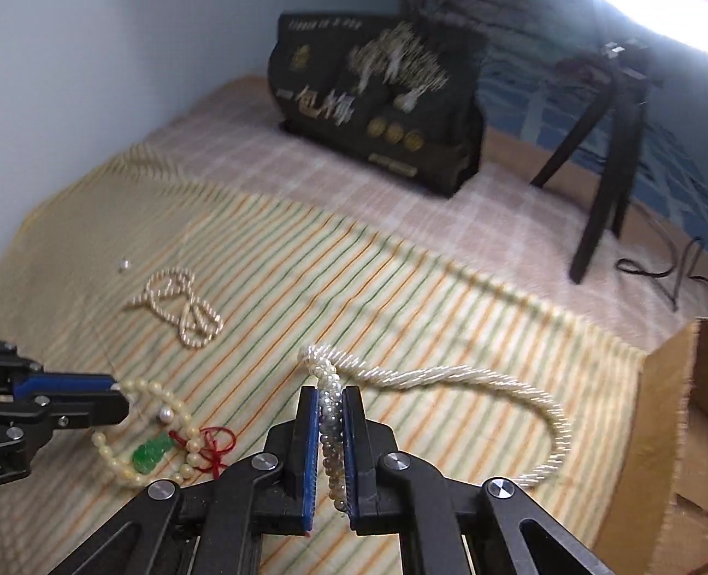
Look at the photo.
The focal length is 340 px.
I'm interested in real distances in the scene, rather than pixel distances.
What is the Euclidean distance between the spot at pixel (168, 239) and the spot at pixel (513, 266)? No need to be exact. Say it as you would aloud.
Two hundred sixty-six millimetres
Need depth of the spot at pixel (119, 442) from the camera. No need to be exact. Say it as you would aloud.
One hundred forty-three millimetres
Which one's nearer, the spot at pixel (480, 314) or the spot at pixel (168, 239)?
The spot at pixel (480, 314)
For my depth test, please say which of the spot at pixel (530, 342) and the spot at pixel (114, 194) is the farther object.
The spot at pixel (114, 194)
